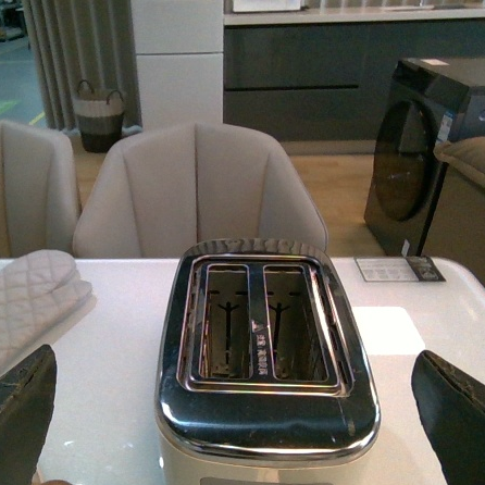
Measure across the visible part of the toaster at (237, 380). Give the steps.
Real span: about 15.0 cm
Endpoints: (157, 380), (372, 380)
Span in the image = 372 - 157 = 215 px
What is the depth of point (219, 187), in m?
0.897
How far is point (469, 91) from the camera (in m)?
1.364
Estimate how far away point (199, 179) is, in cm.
90.2
